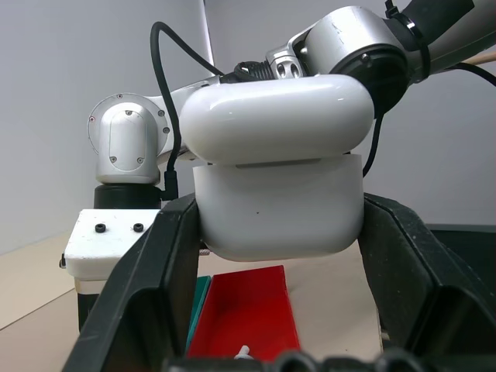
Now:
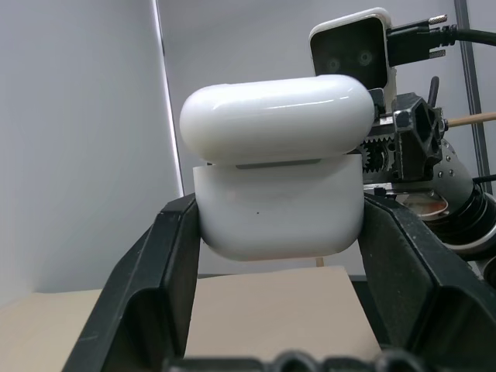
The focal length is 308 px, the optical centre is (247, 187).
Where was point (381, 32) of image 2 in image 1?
moved
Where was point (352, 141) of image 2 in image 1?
on the gripper
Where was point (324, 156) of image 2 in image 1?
on the gripper
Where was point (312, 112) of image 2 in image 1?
moved
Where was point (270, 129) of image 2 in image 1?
moved
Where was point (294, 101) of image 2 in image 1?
moved
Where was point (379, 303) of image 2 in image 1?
on the gripper
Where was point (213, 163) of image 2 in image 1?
on the gripper
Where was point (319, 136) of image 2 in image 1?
moved
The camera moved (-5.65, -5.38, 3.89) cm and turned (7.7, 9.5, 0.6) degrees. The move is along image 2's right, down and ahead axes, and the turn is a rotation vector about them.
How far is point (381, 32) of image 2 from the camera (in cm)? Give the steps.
Match in image 1: it moved, so can't triangulate
Depth by eye ≈ 16.0 cm
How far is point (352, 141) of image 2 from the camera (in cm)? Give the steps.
Match in image 1: it moves with the camera, so can't triangulate
Depth by eye ≈ 7.7 cm
